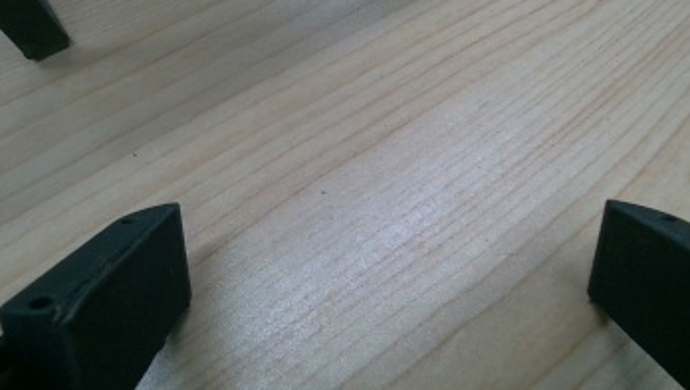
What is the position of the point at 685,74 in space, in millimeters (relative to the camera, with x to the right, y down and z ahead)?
(111, -39, 139)

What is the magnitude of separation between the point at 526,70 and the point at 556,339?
0.086 metres

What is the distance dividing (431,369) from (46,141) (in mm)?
125

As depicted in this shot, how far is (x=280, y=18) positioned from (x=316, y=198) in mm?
72

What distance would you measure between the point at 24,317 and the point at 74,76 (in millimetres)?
112

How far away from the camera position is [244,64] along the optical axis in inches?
5.50

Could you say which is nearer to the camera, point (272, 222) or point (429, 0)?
point (272, 222)

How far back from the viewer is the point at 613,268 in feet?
0.272

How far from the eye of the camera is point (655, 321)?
74 mm

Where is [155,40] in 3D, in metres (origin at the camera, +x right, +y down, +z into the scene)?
(-0.064, -0.053, 0.144)

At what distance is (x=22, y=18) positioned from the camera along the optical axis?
0.433ft

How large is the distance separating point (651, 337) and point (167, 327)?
8.8 centimetres

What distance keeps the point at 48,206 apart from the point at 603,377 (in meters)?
0.147

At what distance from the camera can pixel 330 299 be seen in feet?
0.348

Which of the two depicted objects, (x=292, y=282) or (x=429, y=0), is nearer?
(x=292, y=282)

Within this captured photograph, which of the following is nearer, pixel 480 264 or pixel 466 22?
pixel 480 264

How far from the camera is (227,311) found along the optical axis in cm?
10.4

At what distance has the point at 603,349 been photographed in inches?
4.00

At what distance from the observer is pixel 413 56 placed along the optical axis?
0.142 meters

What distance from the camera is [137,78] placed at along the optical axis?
13.7 centimetres

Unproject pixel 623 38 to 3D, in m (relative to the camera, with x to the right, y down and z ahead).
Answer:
(0.095, -0.054, 0.147)
